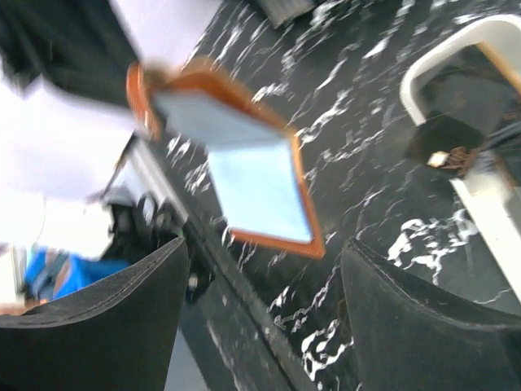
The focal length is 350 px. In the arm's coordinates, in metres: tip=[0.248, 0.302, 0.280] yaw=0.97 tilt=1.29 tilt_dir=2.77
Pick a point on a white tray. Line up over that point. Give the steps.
White tray: at (508, 32)
Where the gripper would land: (433, 285)
Error right in the image ~ 0.110 m
Error up in the image ~ 0.192 m
Image right, in the arm's axes = (cos(yaw), sin(yaw)) = (cos(0.97), sin(0.97)) = (0.565, 0.825)
Image up, in the arm's axes = (-sin(yaw), cos(yaw)) = (-0.825, 0.565)
Move = error right * image right + error up * image up = 0.110 * (0.565, 0.825) + 0.192 * (-0.825, 0.565) = (-0.096, 0.199) m
Target = tip + move = (0.248, 0.302) + (-0.096, 0.199) = (0.152, 0.501) m
Distance to move = sqrt((-0.096)**2 + 0.199**2) = 0.221 m
Lined up to begin with (within 0.02 m)? 0.221 >= 0.02, so no
